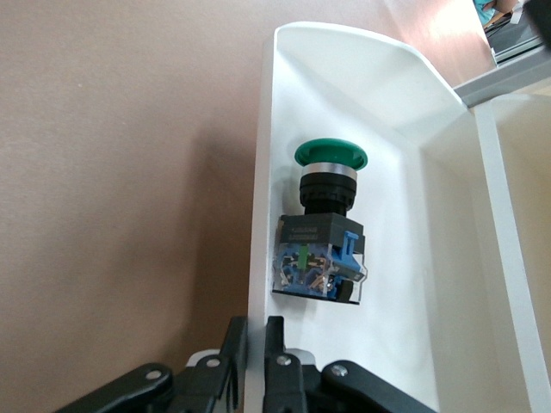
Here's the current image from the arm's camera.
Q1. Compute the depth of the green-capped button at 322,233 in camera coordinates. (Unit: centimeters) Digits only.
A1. 16.1

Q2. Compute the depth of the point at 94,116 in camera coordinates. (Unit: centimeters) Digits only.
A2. 20.2

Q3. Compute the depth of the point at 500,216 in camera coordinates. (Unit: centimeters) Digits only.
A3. 23.0

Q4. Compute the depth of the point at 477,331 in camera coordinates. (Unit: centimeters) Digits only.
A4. 26.6

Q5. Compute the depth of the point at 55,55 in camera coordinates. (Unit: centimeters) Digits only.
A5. 19.4

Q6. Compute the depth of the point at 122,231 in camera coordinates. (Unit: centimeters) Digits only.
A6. 20.0

